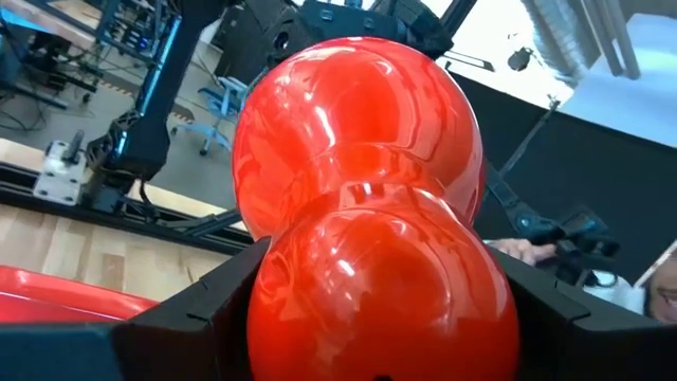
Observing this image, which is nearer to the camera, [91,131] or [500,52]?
[91,131]

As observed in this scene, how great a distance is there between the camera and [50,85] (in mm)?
2546

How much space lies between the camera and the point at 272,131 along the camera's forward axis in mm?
107

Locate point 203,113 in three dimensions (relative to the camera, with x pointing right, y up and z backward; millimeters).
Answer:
(-1430, 826, -3557)

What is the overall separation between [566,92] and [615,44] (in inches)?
20.35

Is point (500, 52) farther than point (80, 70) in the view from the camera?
Yes

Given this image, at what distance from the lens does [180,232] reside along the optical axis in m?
0.583

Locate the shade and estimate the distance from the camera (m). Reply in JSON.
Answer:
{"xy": [381, 286], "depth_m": 0.060}

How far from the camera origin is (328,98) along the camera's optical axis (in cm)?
10.2

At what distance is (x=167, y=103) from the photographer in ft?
1.600

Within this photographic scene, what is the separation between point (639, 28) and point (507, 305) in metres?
4.133

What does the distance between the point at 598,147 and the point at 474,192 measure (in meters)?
1.917

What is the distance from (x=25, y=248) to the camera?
41.2 cm

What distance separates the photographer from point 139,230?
0.545 meters

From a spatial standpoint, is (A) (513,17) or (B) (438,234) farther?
(A) (513,17)

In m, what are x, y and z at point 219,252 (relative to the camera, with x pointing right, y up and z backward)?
(-0.225, -0.110, -0.634)

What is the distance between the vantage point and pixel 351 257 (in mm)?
62

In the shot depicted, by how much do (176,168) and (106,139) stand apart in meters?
2.494
